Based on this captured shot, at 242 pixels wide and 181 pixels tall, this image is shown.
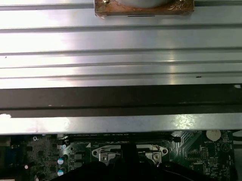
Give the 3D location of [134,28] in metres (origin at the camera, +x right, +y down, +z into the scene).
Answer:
(0.023, -0.102, 0.240)

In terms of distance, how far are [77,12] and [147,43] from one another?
12.4 cm

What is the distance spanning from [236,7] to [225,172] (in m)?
0.255

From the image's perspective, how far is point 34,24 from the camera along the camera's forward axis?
9.41 inches

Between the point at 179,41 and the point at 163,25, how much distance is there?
0.036 metres

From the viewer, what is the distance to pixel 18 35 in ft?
0.783

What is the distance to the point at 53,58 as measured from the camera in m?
0.241

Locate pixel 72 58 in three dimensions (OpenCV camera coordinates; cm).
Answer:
(-7.6, -5.3, 24.1)

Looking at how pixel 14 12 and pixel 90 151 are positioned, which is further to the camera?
pixel 14 12

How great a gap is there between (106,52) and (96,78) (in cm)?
4.5

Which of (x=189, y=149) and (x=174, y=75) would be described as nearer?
(x=189, y=149)

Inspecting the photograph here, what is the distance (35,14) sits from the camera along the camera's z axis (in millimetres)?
240

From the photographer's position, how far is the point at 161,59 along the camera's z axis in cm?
24.2

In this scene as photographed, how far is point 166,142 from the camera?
20.4 centimetres

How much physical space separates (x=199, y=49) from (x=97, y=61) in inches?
6.52

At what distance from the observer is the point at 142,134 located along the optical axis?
202mm

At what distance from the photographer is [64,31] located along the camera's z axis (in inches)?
9.42

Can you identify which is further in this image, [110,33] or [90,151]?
[110,33]

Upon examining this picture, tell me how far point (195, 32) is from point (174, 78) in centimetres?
8.1

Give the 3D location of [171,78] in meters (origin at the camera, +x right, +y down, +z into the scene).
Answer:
(0.082, -0.022, 0.242)

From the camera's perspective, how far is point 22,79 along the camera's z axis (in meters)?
0.242
